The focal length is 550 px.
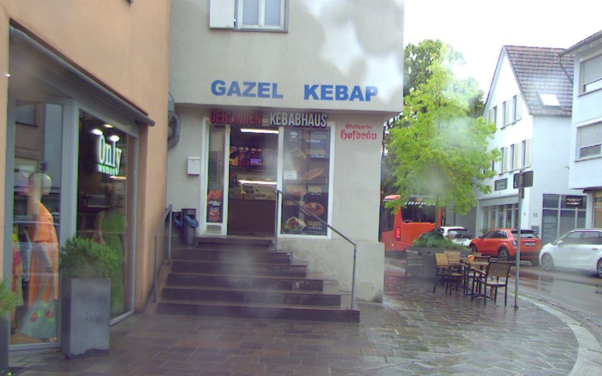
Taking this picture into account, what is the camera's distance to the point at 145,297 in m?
8.20

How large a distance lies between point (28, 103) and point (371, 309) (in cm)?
677

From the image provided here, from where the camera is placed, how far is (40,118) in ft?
19.0

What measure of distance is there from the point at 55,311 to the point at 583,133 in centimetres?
2349

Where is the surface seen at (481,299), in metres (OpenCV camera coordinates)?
(3.68, 2.18, 10.95)

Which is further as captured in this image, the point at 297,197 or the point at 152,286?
the point at 297,197

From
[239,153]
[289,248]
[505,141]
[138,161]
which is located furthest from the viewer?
[505,141]

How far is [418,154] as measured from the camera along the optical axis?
14.8 m

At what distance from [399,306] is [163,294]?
4144mm

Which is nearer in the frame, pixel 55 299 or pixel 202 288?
pixel 55 299

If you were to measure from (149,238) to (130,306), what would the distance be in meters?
1.09

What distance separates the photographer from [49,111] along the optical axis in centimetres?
585

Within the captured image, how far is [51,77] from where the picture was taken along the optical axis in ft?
18.4

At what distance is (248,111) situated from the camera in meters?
10.6

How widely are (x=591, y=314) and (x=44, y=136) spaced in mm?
9570

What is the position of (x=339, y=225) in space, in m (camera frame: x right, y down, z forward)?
(0.73, 0.70, 10.36)

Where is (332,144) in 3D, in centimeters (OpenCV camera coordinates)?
(59, -78, 1043)

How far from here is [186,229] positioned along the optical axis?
1007cm

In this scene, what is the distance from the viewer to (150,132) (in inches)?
334

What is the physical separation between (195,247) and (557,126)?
2493 cm

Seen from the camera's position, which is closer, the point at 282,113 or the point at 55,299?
the point at 55,299

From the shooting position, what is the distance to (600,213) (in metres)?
24.3

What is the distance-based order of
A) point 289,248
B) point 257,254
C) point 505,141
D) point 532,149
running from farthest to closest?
point 505,141, point 532,149, point 289,248, point 257,254
